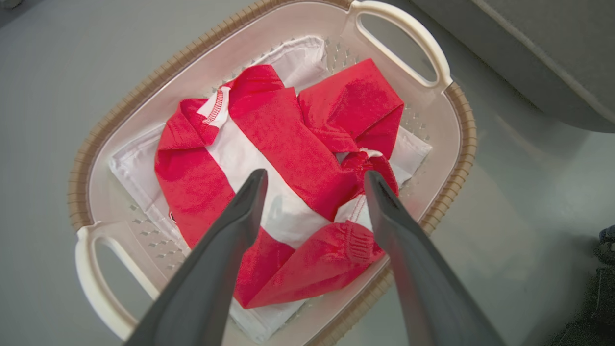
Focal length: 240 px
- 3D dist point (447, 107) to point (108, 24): 0.52 metres
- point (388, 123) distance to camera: 0.22 metres
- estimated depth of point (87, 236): 0.16 metres
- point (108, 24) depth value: 0.37 metres
